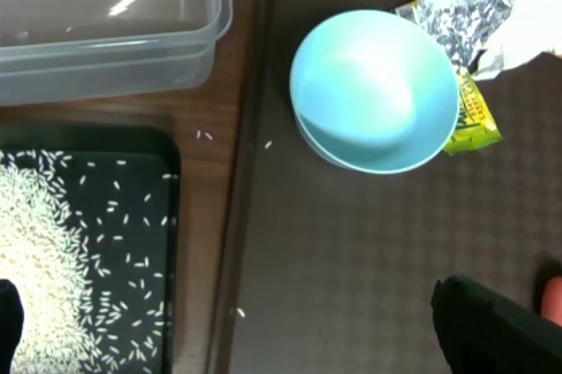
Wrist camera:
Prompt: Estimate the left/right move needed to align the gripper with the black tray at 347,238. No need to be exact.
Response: That's 9 cm right.

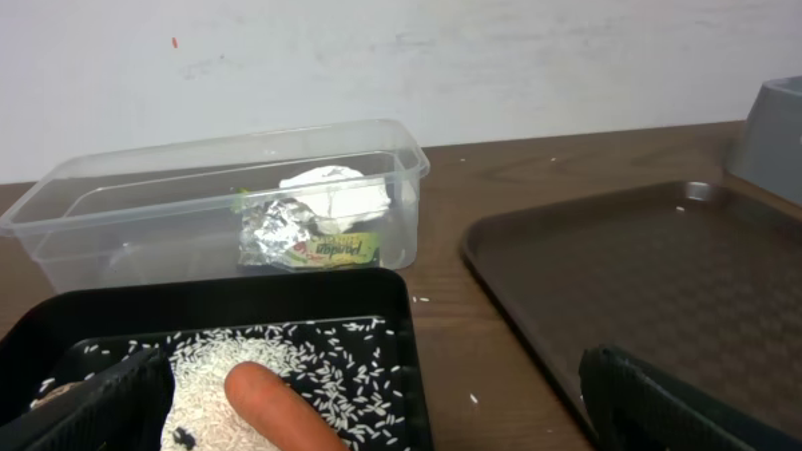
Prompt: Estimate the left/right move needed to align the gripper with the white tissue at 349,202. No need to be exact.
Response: That's 2 cm left.

